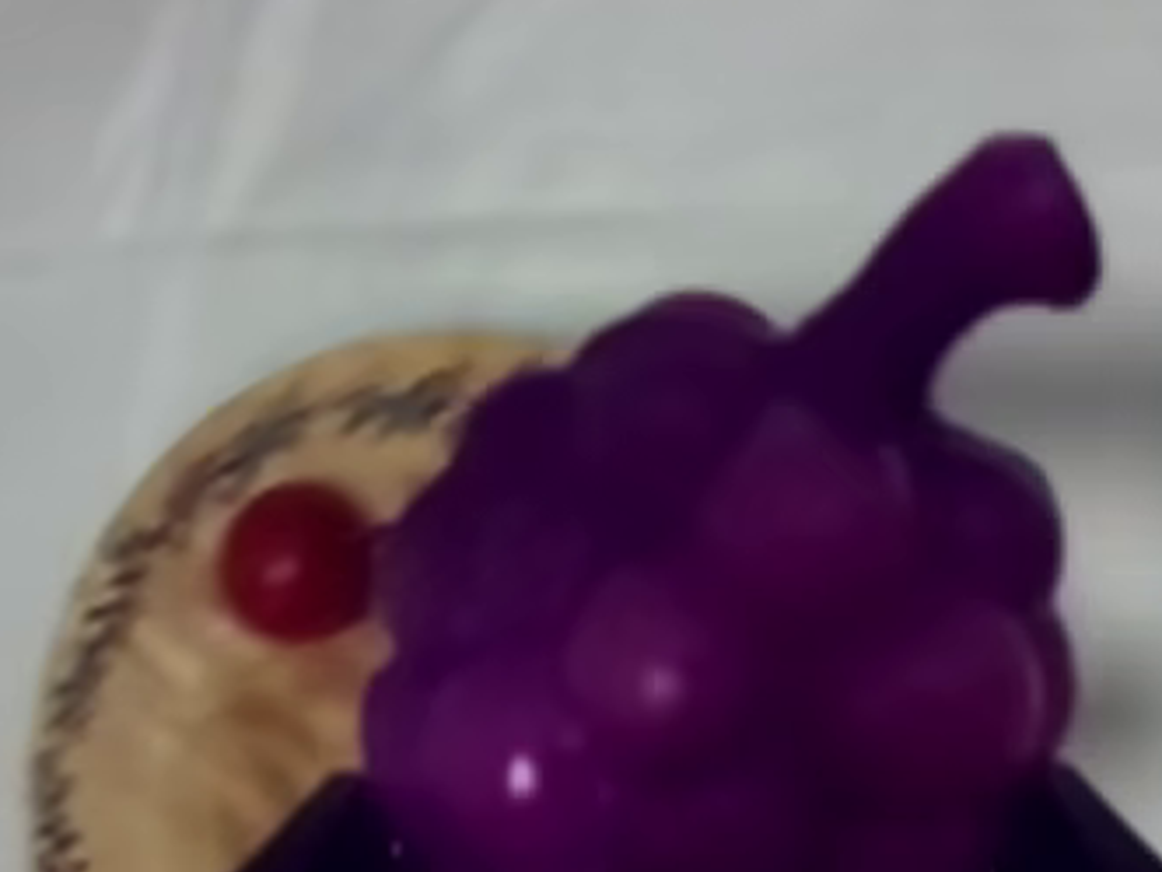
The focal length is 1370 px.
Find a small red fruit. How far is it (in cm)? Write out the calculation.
Position in the image: (299, 548)
Endpoints: (294, 485), (294, 639)
Apparent size = 639 - 485 = 154 px
Physical size ≈ 4.5 cm
Depth = focal length × physical size / apparent size = 1370 × 4.5 / 154 = 40.0 cm
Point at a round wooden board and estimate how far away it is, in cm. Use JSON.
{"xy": [201, 716], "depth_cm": 42.1}
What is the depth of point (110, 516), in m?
0.441
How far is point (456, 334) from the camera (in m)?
0.402
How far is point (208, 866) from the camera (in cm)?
41.7
